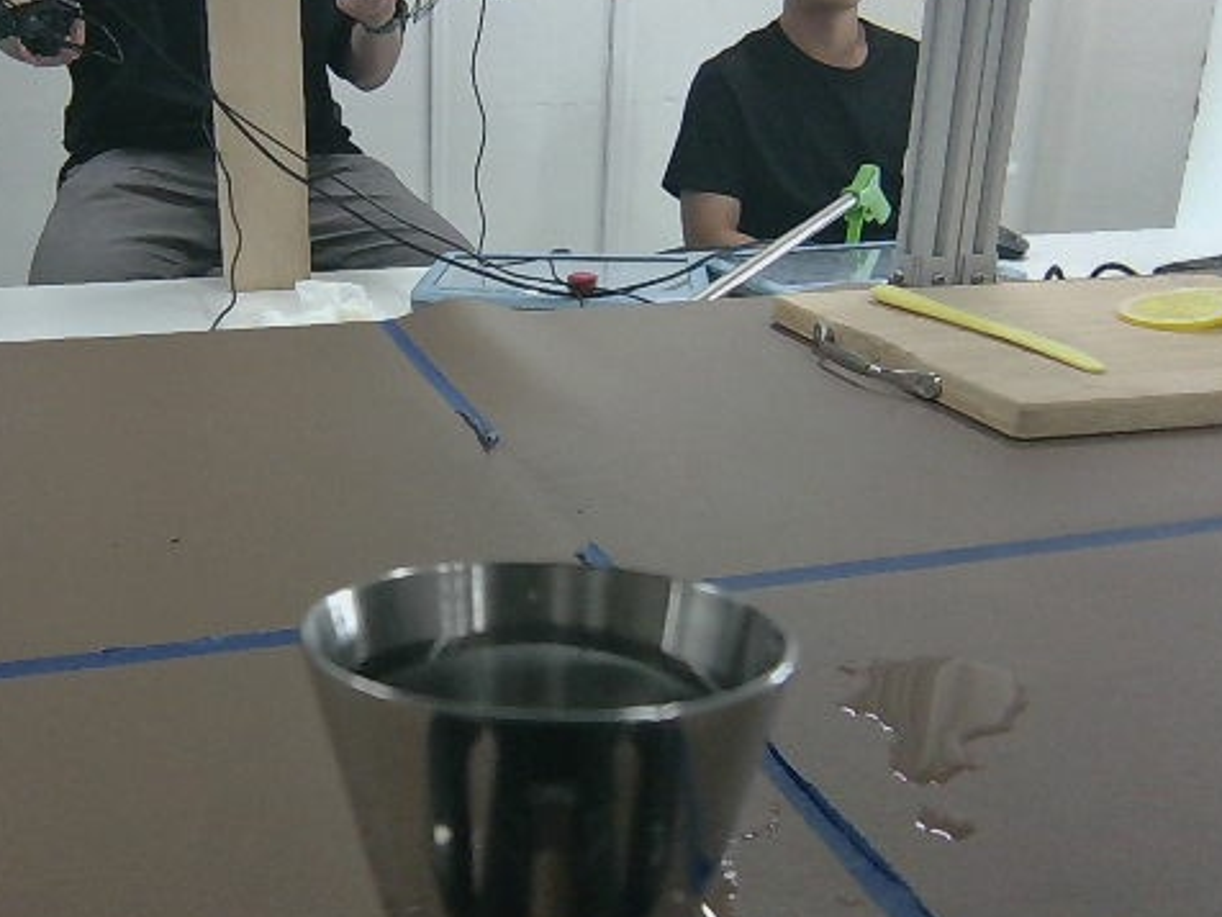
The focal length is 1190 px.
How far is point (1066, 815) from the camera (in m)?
0.287
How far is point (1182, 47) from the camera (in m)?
2.380
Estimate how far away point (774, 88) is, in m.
1.919
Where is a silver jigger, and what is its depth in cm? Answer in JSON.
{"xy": [550, 728], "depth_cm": 14.8}
